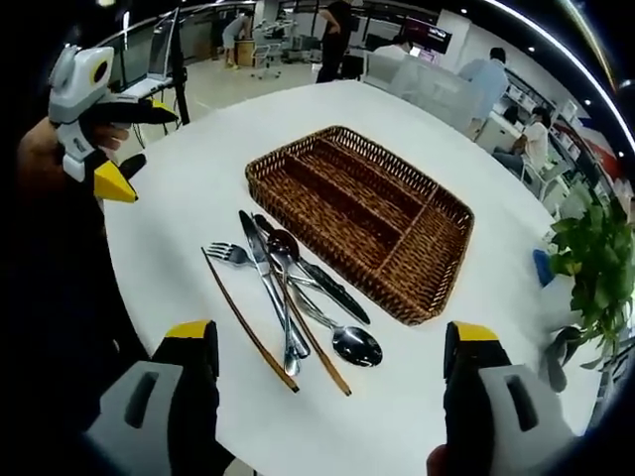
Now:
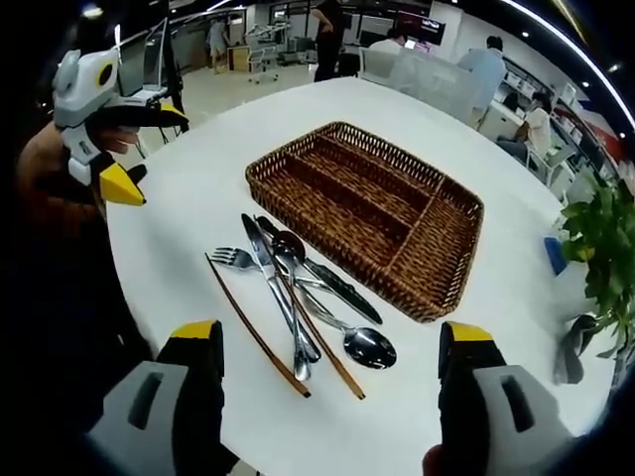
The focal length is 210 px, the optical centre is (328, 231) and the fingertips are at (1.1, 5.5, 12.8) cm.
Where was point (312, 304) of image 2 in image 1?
[304, 302]
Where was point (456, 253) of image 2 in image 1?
[445, 260]
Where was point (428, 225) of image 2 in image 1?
[419, 232]
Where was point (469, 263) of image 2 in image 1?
[456, 270]
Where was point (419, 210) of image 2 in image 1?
[411, 217]
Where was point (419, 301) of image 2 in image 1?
[406, 304]
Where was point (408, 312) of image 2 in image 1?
[395, 314]
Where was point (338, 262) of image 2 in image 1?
[330, 263]
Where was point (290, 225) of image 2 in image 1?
[285, 225]
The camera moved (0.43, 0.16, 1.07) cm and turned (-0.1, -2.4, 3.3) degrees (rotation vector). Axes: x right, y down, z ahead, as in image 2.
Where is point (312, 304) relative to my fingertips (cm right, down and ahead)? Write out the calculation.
Same point in image 1: (304, 302)
Lens distortion: small
With the camera's turn undone = (304, 302) rotated by (0.1, 2.4, -3.3) degrees = (317, 302)
Shift in x = 317 - 312 = 5 px, too small to triangulate
Estimated depth: about 24.0 cm
Right of the camera: about -1.9 cm
Down from the camera: about 8.8 cm
Offset = (right, down, depth) - fingertips = (-1.9, 8.8, 24.0) - (1.1, 5.5, 12.8) = (-3.0, 3.3, 11.2) cm
Between the fingers? no
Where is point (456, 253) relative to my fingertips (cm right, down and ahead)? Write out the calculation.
Same point in image 1: (445, 260)
Lens distortion: too large to triangulate
Estimated depth: about 29.5 cm
Right of the camera: about 20.9 cm
Down from the camera: about 3.6 cm
Offset = (right, down, depth) - fingertips = (20.9, 3.6, 29.5) - (1.1, 5.5, 12.8) = (19.8, -1.9, 16.7) cm
Between the fingers? no
